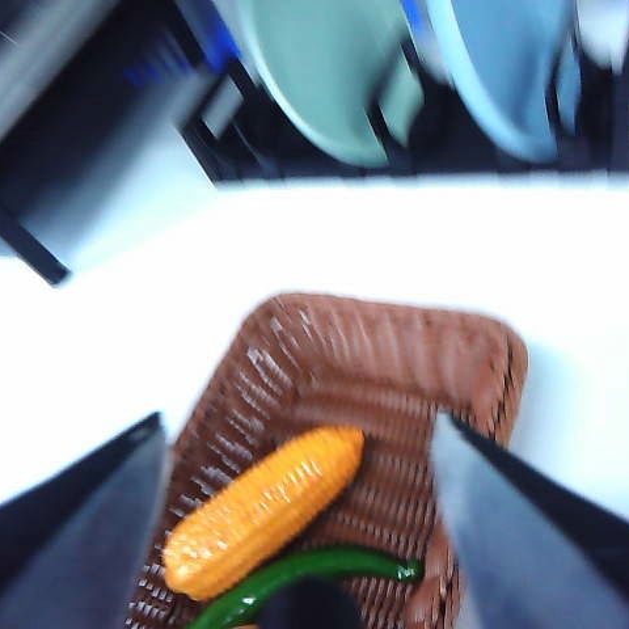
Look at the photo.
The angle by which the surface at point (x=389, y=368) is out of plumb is 21 deg.
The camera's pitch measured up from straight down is 43 deg.
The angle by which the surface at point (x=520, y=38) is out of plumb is 24 deg.
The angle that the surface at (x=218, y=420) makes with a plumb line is 17 deg.
